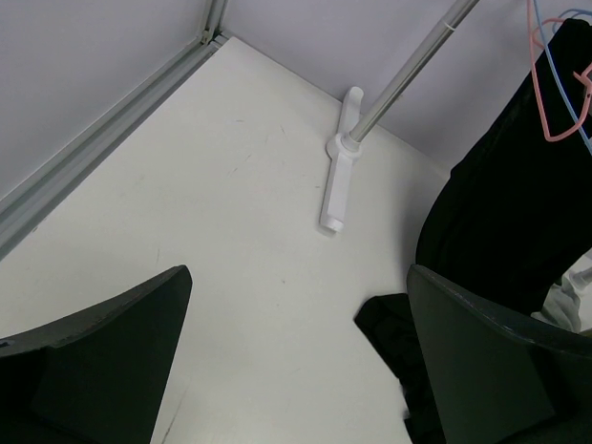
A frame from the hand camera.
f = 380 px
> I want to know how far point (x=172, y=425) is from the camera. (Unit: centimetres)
33.4
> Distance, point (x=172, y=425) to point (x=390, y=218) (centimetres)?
43.6
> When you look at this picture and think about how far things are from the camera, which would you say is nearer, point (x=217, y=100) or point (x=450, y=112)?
point (x=217, y=100)
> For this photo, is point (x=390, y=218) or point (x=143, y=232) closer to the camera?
point (x=143, y=232)
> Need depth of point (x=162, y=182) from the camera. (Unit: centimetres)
47.3
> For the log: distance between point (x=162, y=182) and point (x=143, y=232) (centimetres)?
7.7
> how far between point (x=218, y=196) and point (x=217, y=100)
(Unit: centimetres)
19.1
